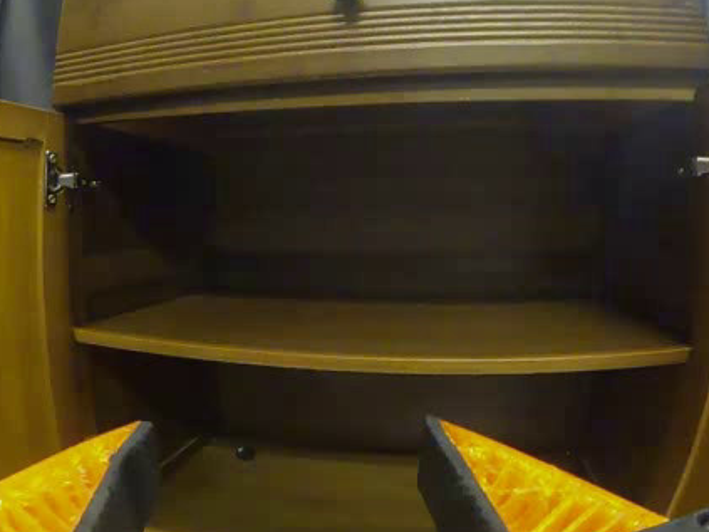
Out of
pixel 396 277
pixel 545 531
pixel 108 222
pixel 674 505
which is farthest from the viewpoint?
pixel 396 277

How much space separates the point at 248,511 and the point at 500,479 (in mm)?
555

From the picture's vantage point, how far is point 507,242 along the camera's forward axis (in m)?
0.723

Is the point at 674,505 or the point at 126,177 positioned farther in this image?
the point at 126,177

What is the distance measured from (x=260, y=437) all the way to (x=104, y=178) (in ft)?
1.718

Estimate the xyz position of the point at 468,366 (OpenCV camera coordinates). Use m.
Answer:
(0.091, 0.092, 0.417)

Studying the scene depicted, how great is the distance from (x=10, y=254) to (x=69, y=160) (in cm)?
12.6

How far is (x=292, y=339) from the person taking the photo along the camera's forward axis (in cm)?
48.5

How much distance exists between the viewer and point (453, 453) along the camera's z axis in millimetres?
132

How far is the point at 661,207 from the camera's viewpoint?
1.513ft

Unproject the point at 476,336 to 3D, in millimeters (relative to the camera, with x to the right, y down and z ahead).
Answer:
(114, 75, 487)

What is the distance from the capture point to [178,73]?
0.414m

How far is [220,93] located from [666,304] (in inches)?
18.20

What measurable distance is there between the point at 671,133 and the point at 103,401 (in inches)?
25.28

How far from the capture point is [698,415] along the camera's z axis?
0.359 meters

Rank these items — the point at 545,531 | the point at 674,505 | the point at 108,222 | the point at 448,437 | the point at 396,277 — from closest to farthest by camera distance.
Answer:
1. the point at 545,531
2. the point at 448,437
3. the point at 674,505
4. the point at 108,222
5. the point at 396,277

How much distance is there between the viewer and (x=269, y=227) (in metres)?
0.757

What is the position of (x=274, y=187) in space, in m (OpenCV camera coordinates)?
(-0.113, -0.126, 0.748)

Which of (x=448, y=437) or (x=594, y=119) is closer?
(x=448, y=437)

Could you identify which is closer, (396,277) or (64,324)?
(64,324)

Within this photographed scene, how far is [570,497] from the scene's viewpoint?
4.16 inches

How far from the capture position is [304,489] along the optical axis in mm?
647

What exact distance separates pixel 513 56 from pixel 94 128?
0.408m
